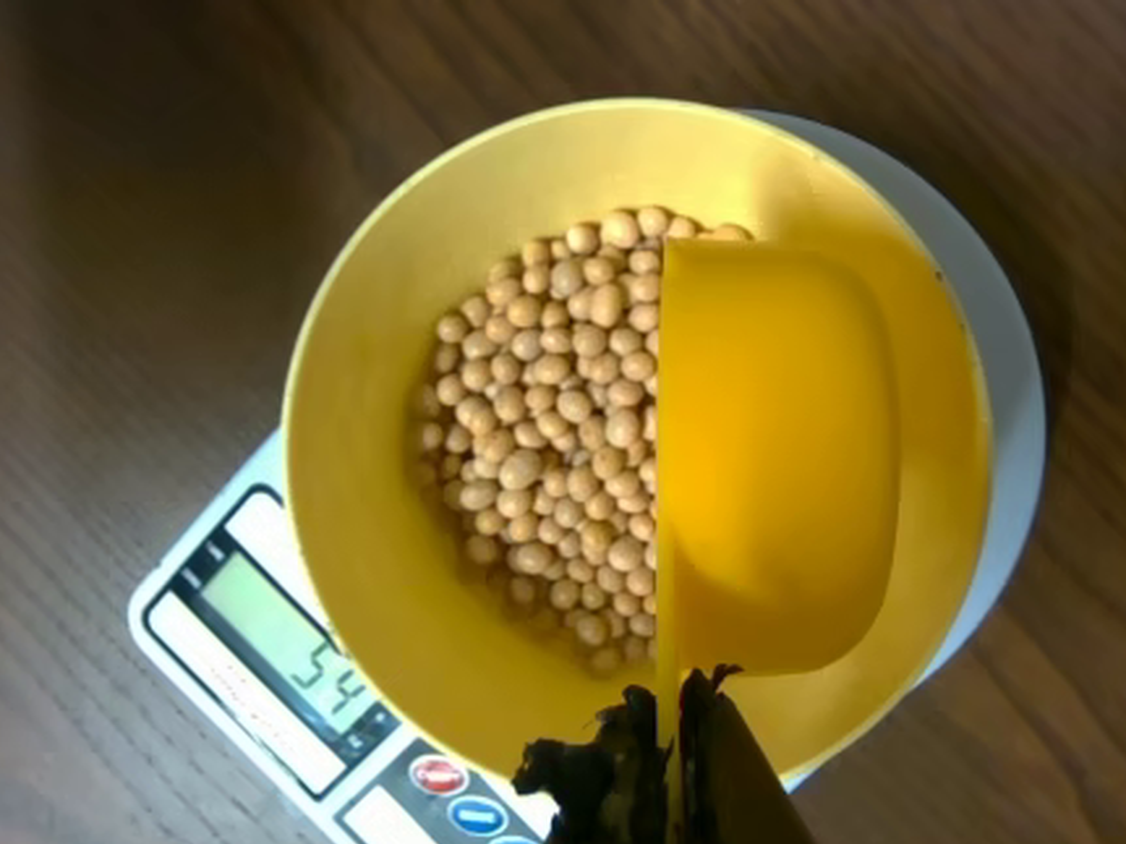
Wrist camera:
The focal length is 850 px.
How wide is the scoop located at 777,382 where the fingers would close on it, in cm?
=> About 3.1 cm.
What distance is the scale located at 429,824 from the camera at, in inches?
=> The camera is 8.6 in from the scale located at 429,824.
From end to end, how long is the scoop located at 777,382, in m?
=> About 0.056 m, I think.
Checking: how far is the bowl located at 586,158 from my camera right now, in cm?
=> 15.0 cm from the camera.
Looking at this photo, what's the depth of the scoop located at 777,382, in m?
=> I'd say 0.103 m.
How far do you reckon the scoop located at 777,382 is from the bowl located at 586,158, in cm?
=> That's roughly 7.0 cm.
